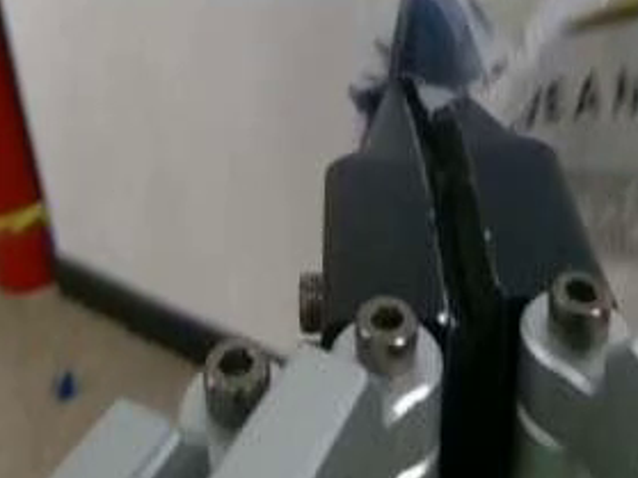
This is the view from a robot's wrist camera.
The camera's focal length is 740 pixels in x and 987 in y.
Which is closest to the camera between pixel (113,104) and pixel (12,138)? pixel (113,104)
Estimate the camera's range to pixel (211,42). 70.3 centimetres
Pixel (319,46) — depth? 62.4 centimetres
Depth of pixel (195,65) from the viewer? 72.9 centimetres
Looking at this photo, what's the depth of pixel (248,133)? 71.4 centimetres
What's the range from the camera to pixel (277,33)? 64.7 centimetres
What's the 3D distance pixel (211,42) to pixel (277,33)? 8.7 centimetres
